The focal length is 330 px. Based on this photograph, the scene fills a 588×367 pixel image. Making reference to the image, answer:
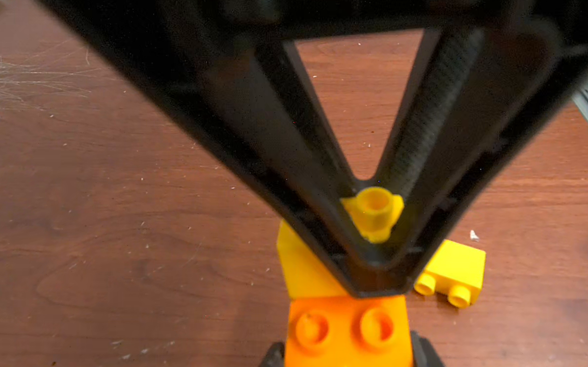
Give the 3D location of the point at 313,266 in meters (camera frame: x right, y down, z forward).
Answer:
(0.006, 0.022, 0.094)

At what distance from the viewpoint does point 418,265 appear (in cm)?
7.5

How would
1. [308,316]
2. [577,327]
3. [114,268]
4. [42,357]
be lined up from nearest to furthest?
[308,316], [577,327], [42,357], [114,268]

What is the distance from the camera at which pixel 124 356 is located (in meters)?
0.163

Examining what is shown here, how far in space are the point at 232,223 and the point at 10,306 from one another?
0.109 meters

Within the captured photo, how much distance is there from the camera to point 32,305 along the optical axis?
7.50 inches

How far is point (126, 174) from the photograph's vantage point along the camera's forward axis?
9.60 inches

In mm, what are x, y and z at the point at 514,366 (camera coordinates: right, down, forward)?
(91, 71, 125)

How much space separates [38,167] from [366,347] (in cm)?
26.9

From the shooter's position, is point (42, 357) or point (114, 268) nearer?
point (42, 357)

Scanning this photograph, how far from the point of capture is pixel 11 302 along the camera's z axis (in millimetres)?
194

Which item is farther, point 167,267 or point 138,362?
point 167,267

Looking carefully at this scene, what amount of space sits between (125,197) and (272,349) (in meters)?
0.169

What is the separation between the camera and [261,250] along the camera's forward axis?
0.184 meters

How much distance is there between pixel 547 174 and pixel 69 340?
0.268m

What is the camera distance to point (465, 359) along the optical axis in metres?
0.130

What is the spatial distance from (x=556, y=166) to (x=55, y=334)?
11.23 inches

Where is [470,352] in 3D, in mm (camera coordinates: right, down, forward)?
(75, 67, 132)

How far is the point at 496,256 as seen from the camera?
15.6 cm

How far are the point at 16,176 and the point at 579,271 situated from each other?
1.146 ft

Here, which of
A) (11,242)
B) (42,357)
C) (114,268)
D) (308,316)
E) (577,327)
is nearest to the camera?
(308,316)

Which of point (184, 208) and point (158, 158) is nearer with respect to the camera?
point (184, 208)

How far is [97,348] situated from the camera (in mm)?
169
